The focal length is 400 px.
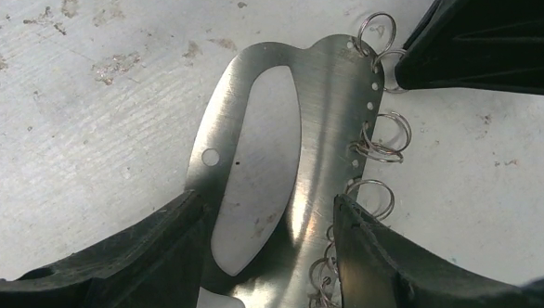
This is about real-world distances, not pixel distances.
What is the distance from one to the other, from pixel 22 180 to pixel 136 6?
9.2 centimetres

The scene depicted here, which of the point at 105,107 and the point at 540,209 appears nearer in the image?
the point at 105,107

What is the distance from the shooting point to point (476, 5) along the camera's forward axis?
14.0 centimetres

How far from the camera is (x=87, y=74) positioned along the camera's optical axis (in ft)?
0.590

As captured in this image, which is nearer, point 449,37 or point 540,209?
point 449,37

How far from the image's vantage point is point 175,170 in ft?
0.614

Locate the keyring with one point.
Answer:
(367, 48)

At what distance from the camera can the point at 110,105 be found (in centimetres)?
18.2

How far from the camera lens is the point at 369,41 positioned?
0.669ft

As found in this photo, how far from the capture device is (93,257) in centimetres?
8.5

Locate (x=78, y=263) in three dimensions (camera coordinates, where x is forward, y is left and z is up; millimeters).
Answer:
(82, 39, -22)

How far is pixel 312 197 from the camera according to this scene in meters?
0.199

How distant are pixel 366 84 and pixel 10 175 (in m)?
0.170

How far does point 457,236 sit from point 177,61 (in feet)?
0.560

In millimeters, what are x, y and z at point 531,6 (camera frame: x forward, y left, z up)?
(132, -87, 50)

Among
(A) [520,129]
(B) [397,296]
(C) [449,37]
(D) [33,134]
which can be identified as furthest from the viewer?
(A) [520,129]

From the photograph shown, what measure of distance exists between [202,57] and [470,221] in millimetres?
165

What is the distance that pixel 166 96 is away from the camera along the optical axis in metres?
0.186
